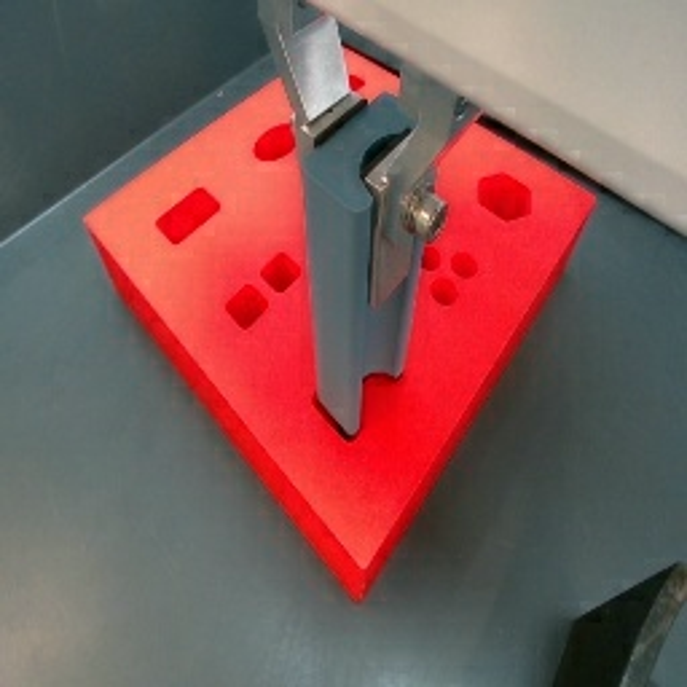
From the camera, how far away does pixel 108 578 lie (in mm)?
206

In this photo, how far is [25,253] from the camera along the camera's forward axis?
30.9 cm

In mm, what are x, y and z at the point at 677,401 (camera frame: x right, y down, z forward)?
(208, 26, 252)

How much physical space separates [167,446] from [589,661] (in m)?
0.216

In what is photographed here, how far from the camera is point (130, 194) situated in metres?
0.263

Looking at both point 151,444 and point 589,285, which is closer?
point 151,444

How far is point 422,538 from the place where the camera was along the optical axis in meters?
0.216

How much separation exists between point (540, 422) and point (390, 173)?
184mm

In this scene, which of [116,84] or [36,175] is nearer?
[36,175]

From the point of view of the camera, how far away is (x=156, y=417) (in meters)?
0.247

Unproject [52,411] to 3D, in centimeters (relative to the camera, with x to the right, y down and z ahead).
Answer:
(-17.0, 3.1, 24.9)

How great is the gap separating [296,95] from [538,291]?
165 mm

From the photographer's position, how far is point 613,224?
32.2 centimetres

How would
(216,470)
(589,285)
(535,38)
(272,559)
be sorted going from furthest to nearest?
(589,285)
(216,470)
(272,559)
(535,38)

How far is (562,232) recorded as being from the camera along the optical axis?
24.6 centimetres

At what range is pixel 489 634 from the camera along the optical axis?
0.641ft

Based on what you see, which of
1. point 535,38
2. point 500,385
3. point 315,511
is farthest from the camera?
point 500,385

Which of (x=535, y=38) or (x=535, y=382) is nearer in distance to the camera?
(x=535, y=38)

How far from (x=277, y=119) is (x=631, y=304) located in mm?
266

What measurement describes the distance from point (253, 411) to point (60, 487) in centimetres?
12.4

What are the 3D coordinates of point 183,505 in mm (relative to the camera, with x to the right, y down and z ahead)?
(-81, 65, 223)

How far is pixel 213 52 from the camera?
15.51 inches
